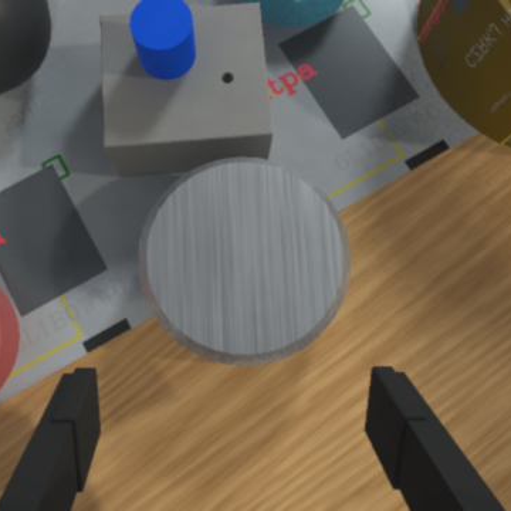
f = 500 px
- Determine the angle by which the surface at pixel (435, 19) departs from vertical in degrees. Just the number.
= 1
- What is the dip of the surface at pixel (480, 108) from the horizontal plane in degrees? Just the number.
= 89
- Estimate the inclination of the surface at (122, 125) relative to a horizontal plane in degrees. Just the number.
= 0
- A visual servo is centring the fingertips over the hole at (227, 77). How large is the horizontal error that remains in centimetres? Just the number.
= 13
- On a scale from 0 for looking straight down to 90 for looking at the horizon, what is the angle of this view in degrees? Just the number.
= 12
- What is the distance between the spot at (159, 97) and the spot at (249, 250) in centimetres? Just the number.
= 8
